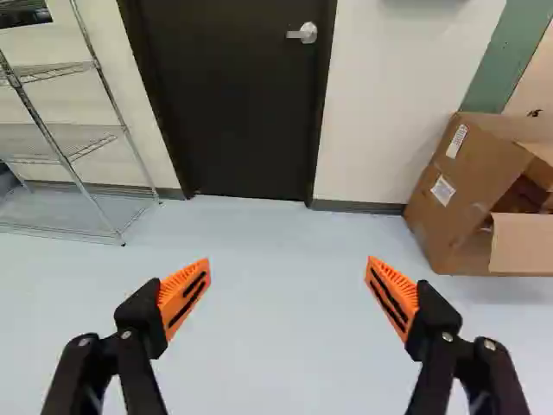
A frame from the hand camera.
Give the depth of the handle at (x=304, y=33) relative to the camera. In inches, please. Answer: The camera is 37.3 inches from the handle at (x=304, y=33).
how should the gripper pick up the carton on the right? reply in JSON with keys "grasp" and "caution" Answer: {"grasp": "pinch the edge of an open flap or side wall", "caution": "grip gently, the walls can crush or tear"}
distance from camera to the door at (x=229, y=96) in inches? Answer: Estimated at 46.4 inches.
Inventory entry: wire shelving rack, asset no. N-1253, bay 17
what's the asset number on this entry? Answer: N-1253
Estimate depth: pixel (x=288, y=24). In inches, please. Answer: Roughly 37.3 inches from the viewpoint.
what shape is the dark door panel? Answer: It's a tall flat rectangle, with its top cut off by the frame.
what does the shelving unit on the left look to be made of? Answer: It looks like metal wire shelves on metal posts.
